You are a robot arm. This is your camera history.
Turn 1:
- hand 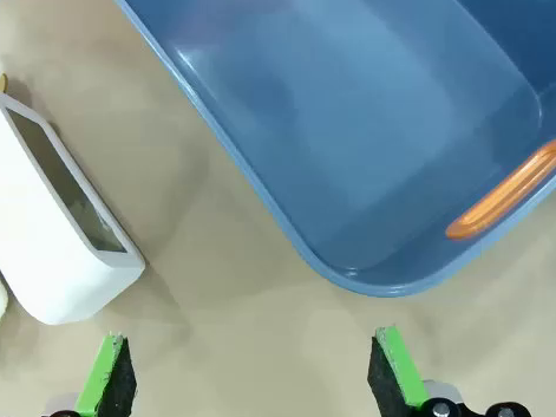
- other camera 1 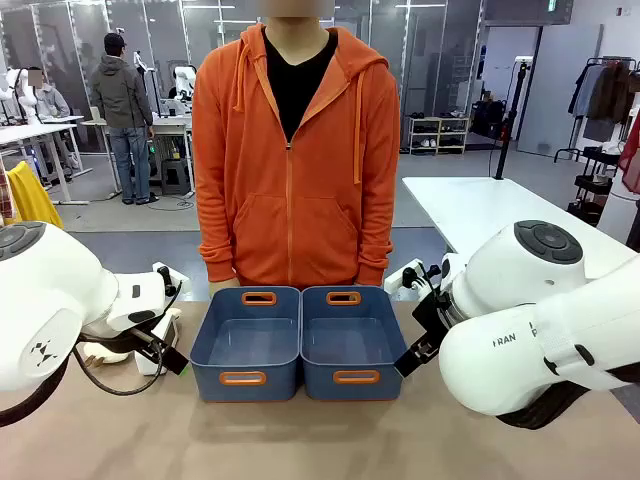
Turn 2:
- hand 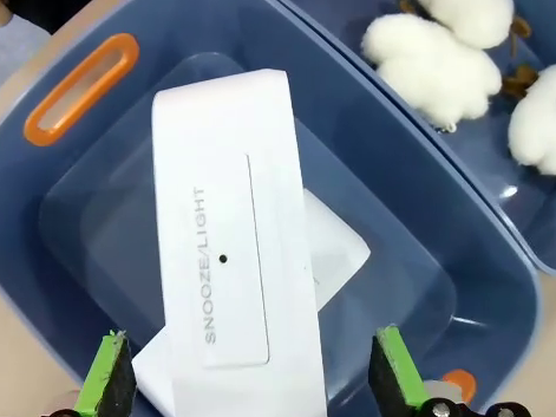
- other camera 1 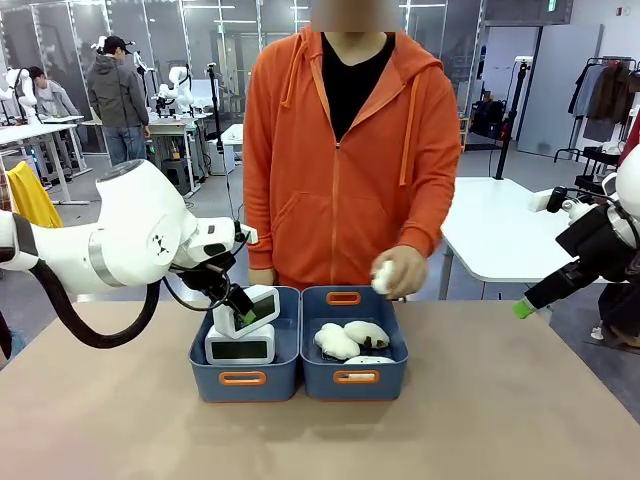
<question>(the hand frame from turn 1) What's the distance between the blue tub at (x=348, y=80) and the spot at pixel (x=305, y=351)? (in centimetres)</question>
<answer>16.1 centimeters</answer>
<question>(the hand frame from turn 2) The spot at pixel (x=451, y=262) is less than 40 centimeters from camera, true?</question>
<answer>Yep</answer>
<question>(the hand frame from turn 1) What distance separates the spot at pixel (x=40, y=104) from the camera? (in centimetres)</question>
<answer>26.9 centimeters</answer>
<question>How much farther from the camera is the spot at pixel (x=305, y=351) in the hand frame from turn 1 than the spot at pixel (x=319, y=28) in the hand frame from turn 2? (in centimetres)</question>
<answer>3.2 centimeters</answer>
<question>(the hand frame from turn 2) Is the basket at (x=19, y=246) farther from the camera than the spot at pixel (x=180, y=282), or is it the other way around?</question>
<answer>The basket at (x=19, y=246)</answer>
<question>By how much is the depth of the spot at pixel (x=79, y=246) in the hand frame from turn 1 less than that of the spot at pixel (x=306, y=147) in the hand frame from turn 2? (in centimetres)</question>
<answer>10.3 centimeters</answer>
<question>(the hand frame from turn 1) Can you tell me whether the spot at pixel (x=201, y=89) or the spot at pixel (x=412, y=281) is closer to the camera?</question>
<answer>The spot at pixel (x=412, y=281)</answer>
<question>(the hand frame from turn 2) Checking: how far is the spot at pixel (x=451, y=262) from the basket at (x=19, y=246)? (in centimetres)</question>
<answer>27.3 centimeters</answer>
